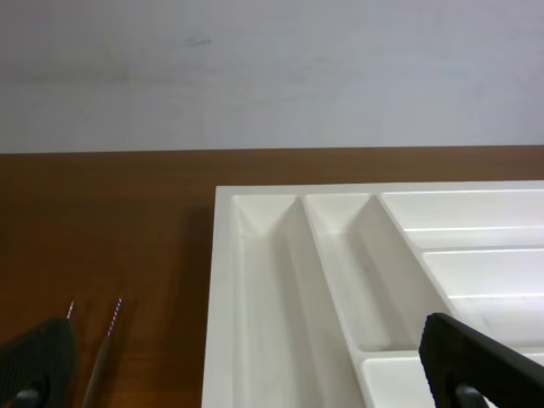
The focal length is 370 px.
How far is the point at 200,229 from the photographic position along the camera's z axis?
0.422 meters

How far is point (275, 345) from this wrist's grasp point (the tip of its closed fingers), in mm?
210

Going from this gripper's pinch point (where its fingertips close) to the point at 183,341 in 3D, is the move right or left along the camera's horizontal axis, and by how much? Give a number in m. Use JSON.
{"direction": "left", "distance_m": 0.065}

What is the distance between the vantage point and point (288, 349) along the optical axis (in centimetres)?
28.8

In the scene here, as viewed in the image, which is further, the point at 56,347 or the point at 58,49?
the point at 58,49

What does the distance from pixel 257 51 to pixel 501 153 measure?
440 millimetres

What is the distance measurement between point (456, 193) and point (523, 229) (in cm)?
9.6

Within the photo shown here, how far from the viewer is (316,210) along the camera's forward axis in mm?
402

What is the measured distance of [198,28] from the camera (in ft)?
1.715

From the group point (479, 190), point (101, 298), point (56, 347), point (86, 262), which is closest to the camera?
point (56, 347)

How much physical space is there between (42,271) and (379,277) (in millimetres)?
329

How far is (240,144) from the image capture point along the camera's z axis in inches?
24.33

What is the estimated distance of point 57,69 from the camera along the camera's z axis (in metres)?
0.527

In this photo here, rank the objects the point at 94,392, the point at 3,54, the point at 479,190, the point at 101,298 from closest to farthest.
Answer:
the point at 94,392, the point at 101,298, the point at 479,190, the point at 3,54

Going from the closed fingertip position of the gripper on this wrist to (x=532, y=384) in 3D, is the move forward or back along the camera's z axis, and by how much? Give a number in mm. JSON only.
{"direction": "back", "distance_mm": 32}

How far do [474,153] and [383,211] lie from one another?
14.22 inches

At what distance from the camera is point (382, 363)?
231mm

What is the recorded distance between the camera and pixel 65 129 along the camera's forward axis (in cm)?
57.1

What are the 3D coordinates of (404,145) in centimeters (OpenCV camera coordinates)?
(22.8, -10.1, 65.2)

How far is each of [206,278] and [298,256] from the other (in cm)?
9.2

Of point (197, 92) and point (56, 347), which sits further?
point (197, 92)

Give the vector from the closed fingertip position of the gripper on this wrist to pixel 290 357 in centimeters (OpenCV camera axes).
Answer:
(2.1, 8.4, 18.7)

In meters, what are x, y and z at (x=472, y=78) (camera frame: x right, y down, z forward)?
(0.320, -0.201, 0.605)

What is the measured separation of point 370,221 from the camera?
1.286 ft

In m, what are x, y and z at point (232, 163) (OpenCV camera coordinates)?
(-0.062, -0.063, 0.573)

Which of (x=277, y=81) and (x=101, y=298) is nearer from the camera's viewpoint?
(x=101, y=298)

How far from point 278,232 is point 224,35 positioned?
1.028 feet
